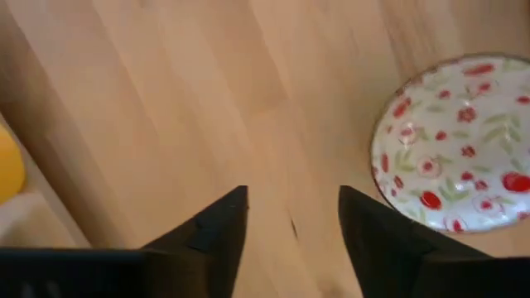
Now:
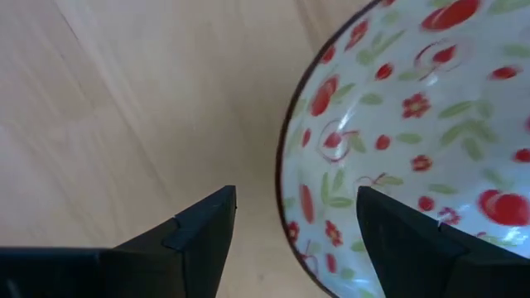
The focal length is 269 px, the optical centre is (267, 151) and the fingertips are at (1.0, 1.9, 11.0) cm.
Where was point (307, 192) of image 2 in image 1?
[386, 158]
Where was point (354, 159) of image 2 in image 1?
[420, 144]
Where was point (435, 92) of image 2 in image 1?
[480, 108]
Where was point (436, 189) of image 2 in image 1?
[475, 168]
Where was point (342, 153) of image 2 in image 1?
[412, 140]
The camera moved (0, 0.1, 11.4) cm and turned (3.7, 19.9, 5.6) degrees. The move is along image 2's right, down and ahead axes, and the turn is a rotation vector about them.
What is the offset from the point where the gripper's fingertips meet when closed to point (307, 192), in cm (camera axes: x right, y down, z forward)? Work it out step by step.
In image 1: (386, 158)
Lens distortion: small, but the shift is too small to rely on once the turn is undone
Estimated depth: about 12.9 cm
Right of the camera = (x - centre x) * depth / focal length = (307 - 267) * 12.9 / 269 = 1.9 cm
Down from the camera = (y - centre y) * depth / focal length = (192 - 151) * 12.9 / 269 = 2.0 cm
From the fingertips = (right, down, depth) - fingertips = (1.9, 2.0, 12.9) - (1.0, 1.9, 11.0) = (0.9, 0.1, 1.9) cm
Between the fingers? no
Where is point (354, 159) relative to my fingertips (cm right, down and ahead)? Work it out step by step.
In image 1: (420, 144)
Lens distortion: too large to triangulate
Estimated depth: about 13.3 cm
Right of the camera = (x - centre x) * depth / focal length = (354 - 267) * 13.3 / 269 = 4.3 cm
Down from the camera = (y - centre y) * depth / focal length = (159 - 151) * 13.3 / 269 = 0.4 cm
From the fingertips = (right, down, depth) - fingertips = (4.3, 0.4, 13.3) - (1.0, 1.9, 11.0) = (3.3, -1.5, 2.3) cm
Between the fingers? no
